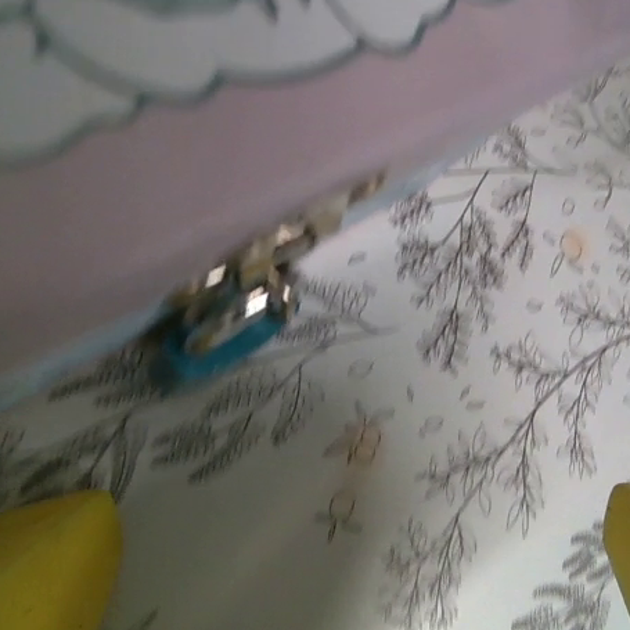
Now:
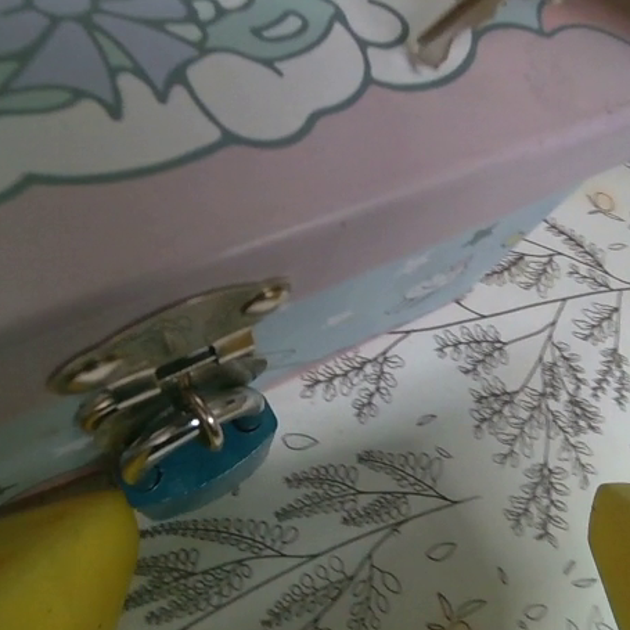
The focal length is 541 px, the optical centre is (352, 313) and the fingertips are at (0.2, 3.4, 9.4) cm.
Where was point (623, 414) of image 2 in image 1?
[523, 277]
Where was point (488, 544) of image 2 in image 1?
[400, 368]
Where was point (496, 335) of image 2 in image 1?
[424, 195]
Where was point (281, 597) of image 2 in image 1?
[220, 395]
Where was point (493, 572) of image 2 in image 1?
[402, 390]
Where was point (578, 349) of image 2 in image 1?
[492, 217]
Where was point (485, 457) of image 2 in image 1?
[404, 298]
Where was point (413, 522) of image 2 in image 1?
[338, 343]
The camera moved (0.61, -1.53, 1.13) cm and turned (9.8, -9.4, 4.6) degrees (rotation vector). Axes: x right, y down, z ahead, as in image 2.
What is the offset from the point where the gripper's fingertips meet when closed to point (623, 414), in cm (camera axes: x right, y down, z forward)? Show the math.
Same point in image 1: (523, 277)
Lens distortion: small
With the camera's turn undone = (523, 277) rotated by (-9.8, 9.4, -4.6) degrees = (627, 352)
Shift in y = 352 − 414 = -62 px
Pixels from centre = 352 − 313 = 39 px
Depth = (focal length × move down − pixels from centre × move ahead) / shift = (541 × (-1.53) − 39 × 1.13) / (-62) = (-827.73 − 44.07) / (-62) = -871.8 / (-62) = 14.1 cm
Right of the camera = (x − centre x) × depth / focal length = (623 − 352) × 14.1 / 541 = 7.1 cm
Down from the camera = (y − centre y) × depth / focal length = (414 − 313) × 14.1 / 541 = 2.6 cm
Offset = (right, down, depth) − fingertips = (7.1, 2.6, 14.1) − (0.2, 3.4, 9.4) = (6.9, -0.8, 4.7) cm
Between the fingers? no
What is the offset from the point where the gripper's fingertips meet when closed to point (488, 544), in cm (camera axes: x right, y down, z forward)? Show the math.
Same point in image 1: (400, 368)
Lens distortion: small
With the camera's turn undone = (400, 368) rotated by (-9.8, 9.4, -4.6) degrees = (503, 459)
Shift in y = 459 − 544 = -85 px
Pixels from centre = 459 − 313 = 146 px
Depth = (focal length × move down − pixels from centre × move ahead) / shift = (541 × (-1.53) − 146 × 1.13) / (-85) = (-827.73 − 164.98) / (-85) = -992.71 / (-85) = 11.7 cm
Right of the camera = (x − centre x) × depth / focal length = (488 − 352) × 11.7 / 541 = 2.9 cm
Down from the camera = (y − centre y) × depth / focal length = (544 − 313) × 11.7 / 541 = 5.0 cm
Offset = (right, down, depth) − fingertips = (2.9, 5.0, 11.7) − (0.2, 3.4, 9.4) = (2.7, 1.6, 2.3) cm
Between the fingers? no
